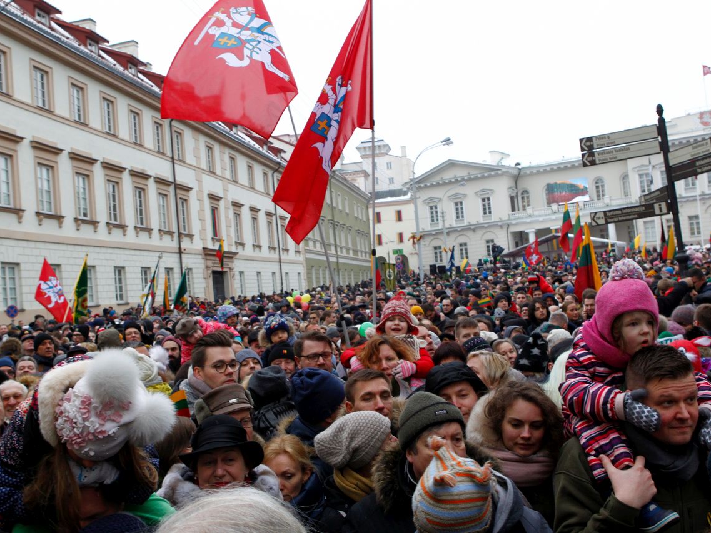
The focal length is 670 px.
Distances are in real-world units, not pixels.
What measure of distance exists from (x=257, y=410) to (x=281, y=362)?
4.55ft

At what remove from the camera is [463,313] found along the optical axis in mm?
11081

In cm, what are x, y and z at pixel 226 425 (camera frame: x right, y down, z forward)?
(-64, 79, 330)

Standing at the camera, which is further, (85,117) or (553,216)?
(553,216)

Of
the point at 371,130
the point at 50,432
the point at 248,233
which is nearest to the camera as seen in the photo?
the point at 50,432

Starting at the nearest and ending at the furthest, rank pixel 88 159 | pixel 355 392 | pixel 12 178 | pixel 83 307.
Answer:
pixel 355 392
pixel 83 307
pixel 12 178
pixel 88 159

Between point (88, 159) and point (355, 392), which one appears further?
point (88, 159)

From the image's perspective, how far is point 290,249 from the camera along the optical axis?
51.7m

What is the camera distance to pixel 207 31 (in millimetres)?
7776

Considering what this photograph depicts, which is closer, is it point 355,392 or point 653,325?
point 653,325

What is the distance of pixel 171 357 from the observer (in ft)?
26.0

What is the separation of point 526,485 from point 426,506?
0.80 metres

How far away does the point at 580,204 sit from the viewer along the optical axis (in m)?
76.4

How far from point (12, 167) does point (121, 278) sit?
7356 mm

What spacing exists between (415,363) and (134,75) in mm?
32960

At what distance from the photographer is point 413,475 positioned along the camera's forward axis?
282cm

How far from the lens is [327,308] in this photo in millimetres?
16197

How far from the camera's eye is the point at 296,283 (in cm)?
5230

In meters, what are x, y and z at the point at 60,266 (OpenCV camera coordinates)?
(-11.09, 0.00, 24.97)

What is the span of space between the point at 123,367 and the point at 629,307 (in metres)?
1.93

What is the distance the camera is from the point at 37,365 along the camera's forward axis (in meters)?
8.20

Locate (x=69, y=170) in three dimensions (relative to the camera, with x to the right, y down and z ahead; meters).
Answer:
(-11.24, -3.78, 26.09)

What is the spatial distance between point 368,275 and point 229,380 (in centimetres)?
7341
